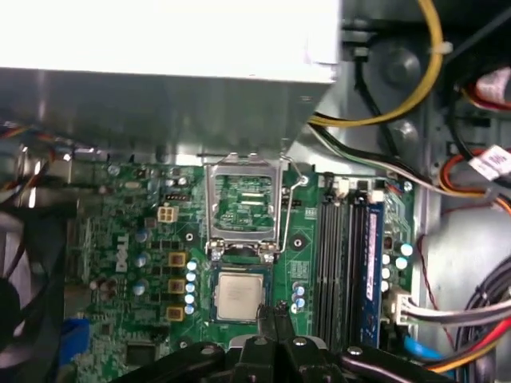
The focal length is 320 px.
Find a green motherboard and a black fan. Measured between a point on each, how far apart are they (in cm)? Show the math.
Green motherboard: pixel (128, 240), depth ≈ 22.0 cm
Black fan: pixel (20, 279), depth ≈ 15.7 cm
Offset across the image ≈ 3.1 cm
Depth offset = 22.0 - 15.7 = 6.3 cm
Total distance = sqrt(offset across the image^2 + depth offset^2) = sqrt(3.1^2 + 6.3^2) = 7.0 cm
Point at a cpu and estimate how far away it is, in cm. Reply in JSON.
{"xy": [238, 296], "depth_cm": 21.4}
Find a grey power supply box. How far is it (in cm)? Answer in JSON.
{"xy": [160, 48], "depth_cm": 8.0}
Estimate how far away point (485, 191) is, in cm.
19.3
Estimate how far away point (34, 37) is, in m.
0.08
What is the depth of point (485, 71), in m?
0.17
